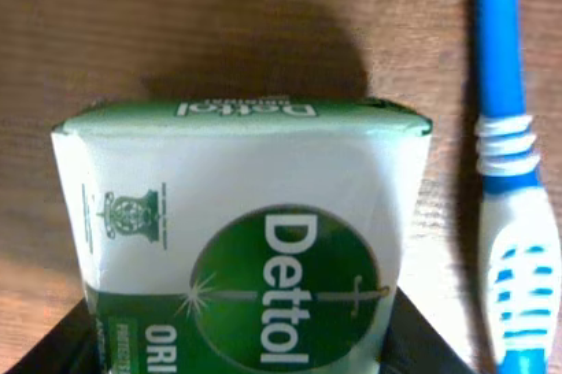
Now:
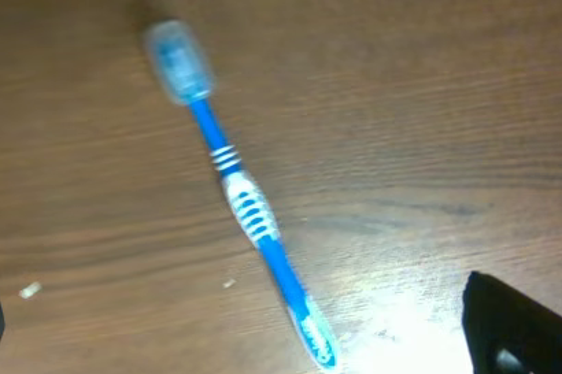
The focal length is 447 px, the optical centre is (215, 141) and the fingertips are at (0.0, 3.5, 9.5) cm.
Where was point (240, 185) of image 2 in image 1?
[534, 227]
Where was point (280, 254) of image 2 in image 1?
out of view
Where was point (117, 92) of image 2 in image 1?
out of view
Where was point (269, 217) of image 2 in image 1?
[556, 311]
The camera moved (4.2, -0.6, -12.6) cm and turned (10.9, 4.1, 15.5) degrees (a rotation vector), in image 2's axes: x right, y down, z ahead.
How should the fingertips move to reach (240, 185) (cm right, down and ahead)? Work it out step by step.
In image 1: (534, 227)
Lens distortion: small
With the camera's turn undone = (534, 227) rotated by (-10.9, -4.1, -15.5) degrees = (521, 226)
Disparity in x = 521 - 240 = 281 px
Pixels from centre = 521 - 215 = 306 px
Depth = (focal length * move right - pixels from centre * move ahead) / disparity = (447 * 4.2 - 306 * (-12.6)) / 281 = (1877.4 - (-3855.6)) / 281 = 5733 / 281 = 20.4 cm
Right of the camera = (x - centre x) * depth / focal length = (240 - 215) * 20.4 / 447 = 1.1 cm
Down from the camera = (y - centre y) * depth / focal length = (185 - 141) * 20.4 / 447 = 2.0 cm
Offset = (right, down, depth) - fingertips = (1.1, 2.0, 20.4) - (0.0, 3.5, 9.5) = (1.1, -1.5, 10.9) cm
Would the fingertips close on that exact spot? no
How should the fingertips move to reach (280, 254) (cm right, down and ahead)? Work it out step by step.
In image 1: out of view, so can't triangulate
Estimated depth: about 20.9 cm
Right of the camera = (x - centre x) * depth / focal length = (280 - 215) * 20.9 / 447 = 3.0 cm
Down from the camera = (y - centre y) * depth / focal length = (254 - 141) * 20.9 / 447 = 5.3 cm
Offset = (right, down, depth) - fingertips = (3.0, 5.3, 20.9) - (0.0, 3.5, 9.5) = (3.0, 1.8, 11.4) cm
Would the fingertips close on that exact spot? no
